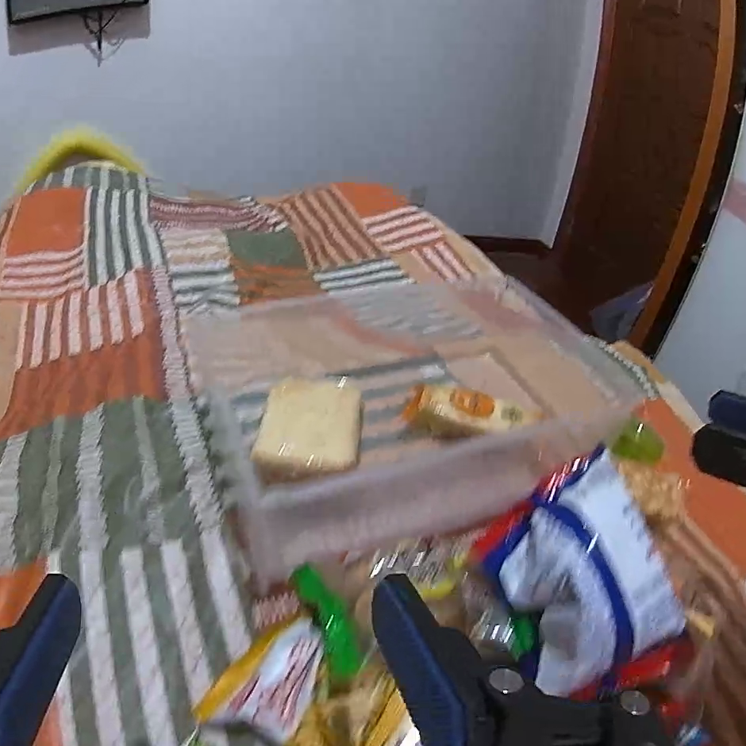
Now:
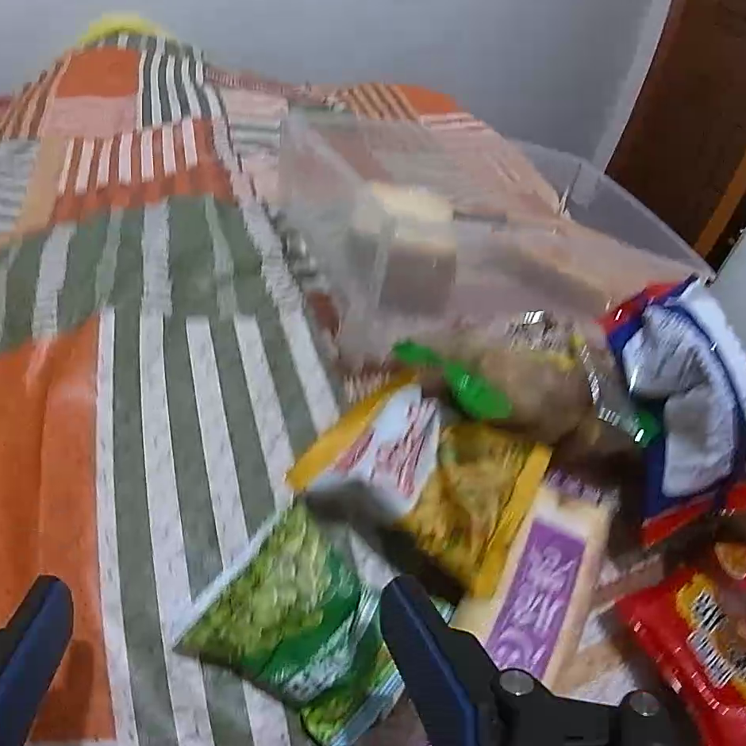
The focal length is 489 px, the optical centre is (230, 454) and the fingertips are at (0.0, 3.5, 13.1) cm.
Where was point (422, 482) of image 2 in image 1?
[301, 712]
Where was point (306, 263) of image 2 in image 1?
[227, 468]
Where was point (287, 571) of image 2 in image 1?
out of view
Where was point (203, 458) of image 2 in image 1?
[138, 684]
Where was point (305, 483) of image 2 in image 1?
[208, 716]
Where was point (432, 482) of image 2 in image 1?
[309, 712]
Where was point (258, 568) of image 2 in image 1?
out of view
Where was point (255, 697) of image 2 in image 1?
out of view
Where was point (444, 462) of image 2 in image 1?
[318, 697]
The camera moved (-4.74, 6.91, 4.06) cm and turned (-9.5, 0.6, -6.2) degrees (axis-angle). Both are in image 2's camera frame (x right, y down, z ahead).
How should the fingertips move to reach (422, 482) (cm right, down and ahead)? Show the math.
In image 1: (301, 712)
Lens distortion: noticeable, but triangulation still works here
Without the rotation = (301, 712) rotated by (9.5, -0.6, 6.2) degrees = (269, 621)
Parallax in x = 269 − 422 = -153 px
Pixels from centre = 269 − 230 = 39 px
Depth = (focal length × move right − pixels from centre × move ahead) ÷ parallax = (489 × (-4.74) − 39 × 4.06) ÷ (-153) = (-2317.86 − 158.34) ÷ (-153) = -2476.2 ÷ (-153) = 16.2 cm
Right of the camera ≈ 6.8 cm
Down from the camera ≈ 1.0 cm
From the fingertips = (right, down, depth) − fingertips = (6.8, 1.0, 16.2) − (0.0, 3.5, 13.1) = (6.8, -2.5, 3.1) cm
Between the fingers? no
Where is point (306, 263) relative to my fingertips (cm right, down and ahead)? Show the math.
In image 1: (227, 468)
Lens distortion: too large to triangulate
Depth by eye ≈ 26.9 cm
Right of the camera ≈ 4.5 cm
Down from the camera ≈ -11.2 cm
From the fingertips = (right, down, depth) − fingertips = (4.5, -11.2, 26.9) − (0.0, 3.5, 13.1) = (4.5, -14.7, 13.8) cm
Between the fingers? no
